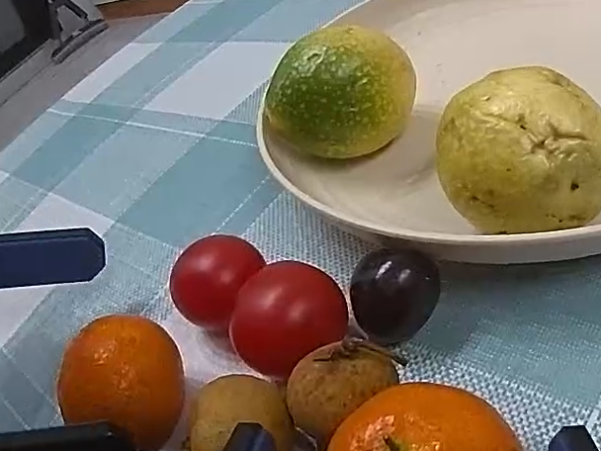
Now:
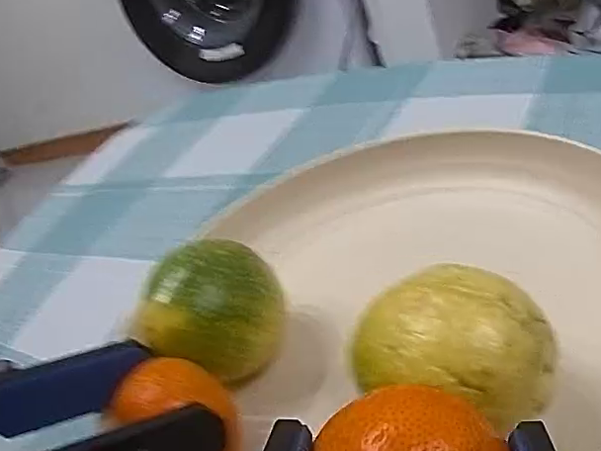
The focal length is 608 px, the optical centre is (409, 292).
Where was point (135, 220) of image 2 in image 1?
[274, 17]
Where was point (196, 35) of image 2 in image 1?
out of view
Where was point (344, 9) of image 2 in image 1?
out of view
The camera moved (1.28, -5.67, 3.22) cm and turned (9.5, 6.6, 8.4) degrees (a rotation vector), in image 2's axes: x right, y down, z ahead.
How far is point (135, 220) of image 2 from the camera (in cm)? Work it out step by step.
Match in image 1: (274, 17)
Lens distortion: too large to triangulate
Depth by eye ≈ 33.3 cm
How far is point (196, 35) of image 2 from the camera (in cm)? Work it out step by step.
Match in image 1: out of view, so can't triangulate
Depth by eye ≈ 118.8 cm
